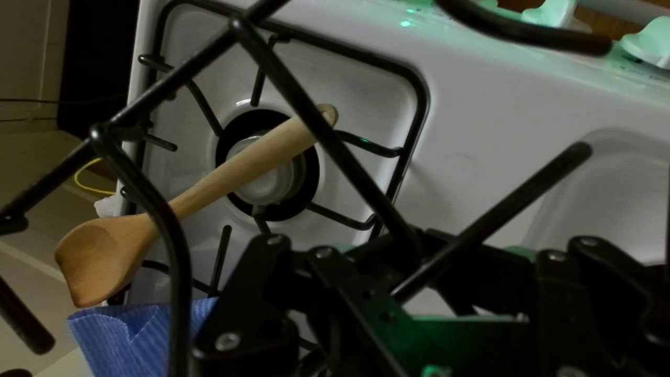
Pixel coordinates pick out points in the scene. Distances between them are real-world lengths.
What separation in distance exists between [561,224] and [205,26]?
12.40 inches

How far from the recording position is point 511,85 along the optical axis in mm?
253

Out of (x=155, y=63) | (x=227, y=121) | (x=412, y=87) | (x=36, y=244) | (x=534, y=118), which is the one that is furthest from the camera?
(x=36, y=244)

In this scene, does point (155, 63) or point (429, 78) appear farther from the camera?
point (155, 63)

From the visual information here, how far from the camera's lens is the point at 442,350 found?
0.252 feet

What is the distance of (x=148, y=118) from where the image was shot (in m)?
0.343

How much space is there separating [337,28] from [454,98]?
3.82 inches

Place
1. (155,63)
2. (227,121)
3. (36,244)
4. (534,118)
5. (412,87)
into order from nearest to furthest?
(534,118) < (412,87) < (155,63) < (227,121) < (36,244)

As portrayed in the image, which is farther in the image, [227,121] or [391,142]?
[227,121]

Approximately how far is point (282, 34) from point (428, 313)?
0.244 meters

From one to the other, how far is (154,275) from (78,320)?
72 millimetres

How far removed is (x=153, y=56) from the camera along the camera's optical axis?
1.043 feet

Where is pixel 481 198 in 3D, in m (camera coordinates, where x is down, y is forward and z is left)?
(0.006, 0.274, -0.103)

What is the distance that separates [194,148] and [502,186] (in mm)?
264

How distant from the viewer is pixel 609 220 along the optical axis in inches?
10.59

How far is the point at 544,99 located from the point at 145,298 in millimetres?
380

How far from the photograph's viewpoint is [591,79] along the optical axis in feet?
0.784

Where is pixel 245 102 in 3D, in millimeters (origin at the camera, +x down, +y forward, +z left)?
(-76, 332, 79)

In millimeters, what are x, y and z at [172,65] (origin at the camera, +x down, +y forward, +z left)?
(-107, 331, 142)

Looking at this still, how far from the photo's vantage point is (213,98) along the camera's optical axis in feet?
1.108

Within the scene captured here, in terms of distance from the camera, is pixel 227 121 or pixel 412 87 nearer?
pixel 412 87

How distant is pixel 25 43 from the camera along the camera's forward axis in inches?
54.67

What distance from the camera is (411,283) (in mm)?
123
